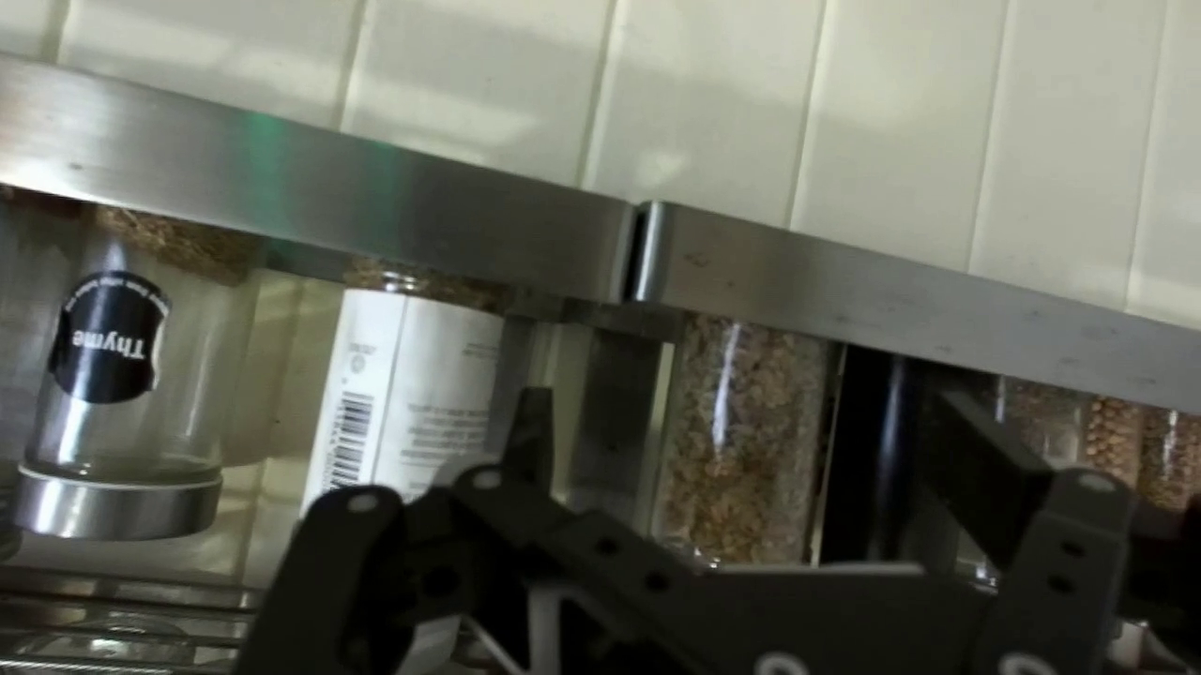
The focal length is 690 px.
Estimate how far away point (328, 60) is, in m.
0.226
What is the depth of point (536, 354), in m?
0.241
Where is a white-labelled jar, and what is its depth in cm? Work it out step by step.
Location: (404, 393)
Edge pixels: (327, 379), (488, 411)
Size in pixels = √((488 − 327)² + (411 − 379)²) = 164 px
Physical size ≈ 3.9 cm
Distance = focal length × physical size ÷ size in pixels = 690 × 3.9 ÷ 164 = 16.4 cm
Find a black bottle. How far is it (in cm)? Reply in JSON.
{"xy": [877, 451], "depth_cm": 21.1}
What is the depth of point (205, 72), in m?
0.217
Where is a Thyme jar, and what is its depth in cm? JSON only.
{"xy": [132, 375], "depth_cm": 16.4}
